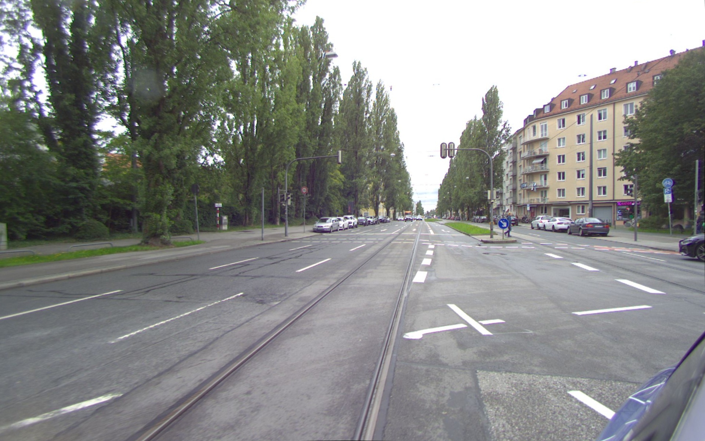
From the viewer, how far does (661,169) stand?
26894 millimetres

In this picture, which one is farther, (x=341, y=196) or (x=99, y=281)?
(x=341, y=196)

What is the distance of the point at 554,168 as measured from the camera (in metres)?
61.3

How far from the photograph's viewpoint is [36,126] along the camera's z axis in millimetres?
18603

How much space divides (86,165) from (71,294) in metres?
15.6

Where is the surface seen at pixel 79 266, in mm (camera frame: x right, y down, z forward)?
(-8163, 1467, 11073)

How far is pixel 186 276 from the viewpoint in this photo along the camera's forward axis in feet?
30.9

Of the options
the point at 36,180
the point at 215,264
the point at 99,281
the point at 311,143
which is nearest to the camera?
the point at 99,281

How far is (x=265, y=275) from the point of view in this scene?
9.15 metres

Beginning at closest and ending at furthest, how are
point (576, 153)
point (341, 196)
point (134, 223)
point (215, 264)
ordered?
point (215, 264), point (134, 223), point (576, 153), point (341, 196)

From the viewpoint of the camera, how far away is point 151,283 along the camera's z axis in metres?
8.45

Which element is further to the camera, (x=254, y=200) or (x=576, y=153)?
(x=576, y=153)

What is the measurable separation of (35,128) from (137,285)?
1735 centimetres

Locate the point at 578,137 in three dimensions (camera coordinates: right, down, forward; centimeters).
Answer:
(3671, -1199, 5795)

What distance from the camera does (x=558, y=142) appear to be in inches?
2390

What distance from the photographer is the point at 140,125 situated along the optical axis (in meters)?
14.3

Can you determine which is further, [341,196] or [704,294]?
[341,196]

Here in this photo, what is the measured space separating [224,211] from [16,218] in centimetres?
1828

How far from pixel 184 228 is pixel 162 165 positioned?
10.2m

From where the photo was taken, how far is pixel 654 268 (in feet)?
31.1

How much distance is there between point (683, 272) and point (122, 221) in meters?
26.8

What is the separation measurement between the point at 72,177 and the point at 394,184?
5807cm

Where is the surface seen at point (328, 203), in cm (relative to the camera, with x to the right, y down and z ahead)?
(-345, -227, 6534)
